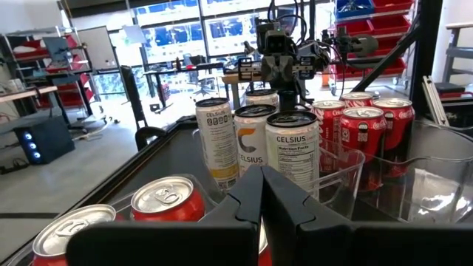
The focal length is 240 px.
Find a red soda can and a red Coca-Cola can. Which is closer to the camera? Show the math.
Red soda can: at (355, 99), depth ~ 42.8 cm
Red Coca-Cola can: at (362, 121), depth ~ 35.5 cm
Compare the depths: 35.5 < 42.8
Closer: red Coca-Cola can
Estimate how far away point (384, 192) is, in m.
0.359
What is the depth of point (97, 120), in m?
3.875
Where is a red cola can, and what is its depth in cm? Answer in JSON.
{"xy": [400, 114], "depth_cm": 37.5}
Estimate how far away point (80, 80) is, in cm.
351.4
